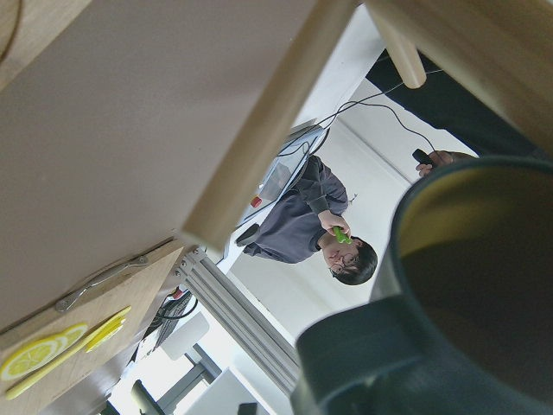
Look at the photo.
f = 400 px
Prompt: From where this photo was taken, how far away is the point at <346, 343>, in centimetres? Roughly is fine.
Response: 10

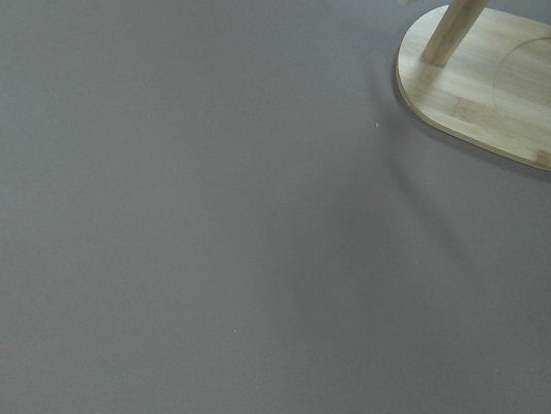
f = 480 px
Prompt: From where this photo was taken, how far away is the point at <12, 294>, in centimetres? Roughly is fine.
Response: 41

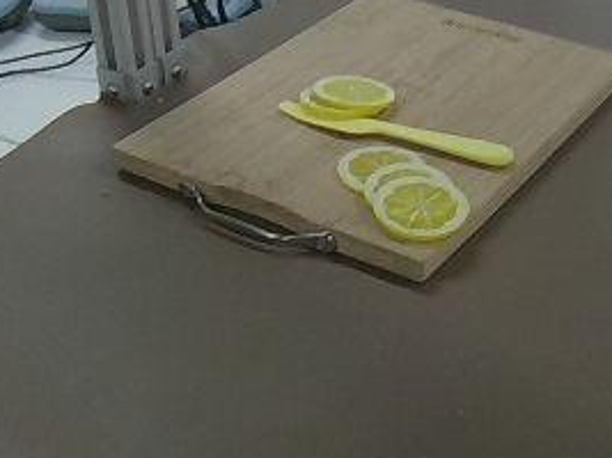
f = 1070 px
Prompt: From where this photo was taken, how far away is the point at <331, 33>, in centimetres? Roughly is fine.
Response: 87

